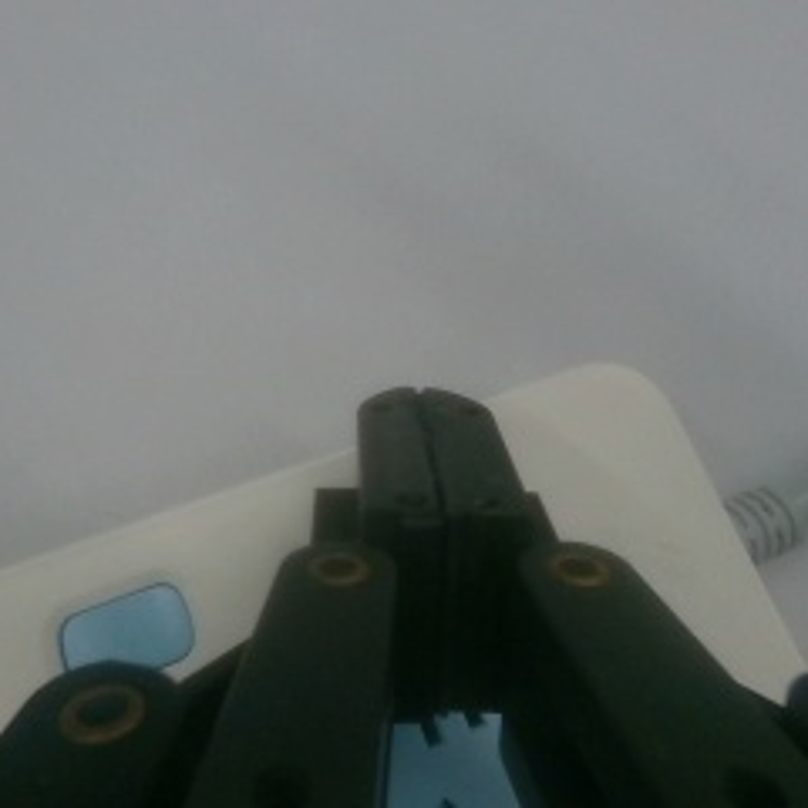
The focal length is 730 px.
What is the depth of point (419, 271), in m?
0.158
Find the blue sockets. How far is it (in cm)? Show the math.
Location: (129, 621)
Edges: (61, 658), (189, 615)
Span in pixels = sqrt((189 - 61)^2 + (658 - 615)^2) = 135 px
Physical span ≈ 1.8 cm
Depth = focal length * physical span / span in pixels = 730 * 1.8 / 135 = 9.7 cm
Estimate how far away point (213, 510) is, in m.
0.110
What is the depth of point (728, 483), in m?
0.149
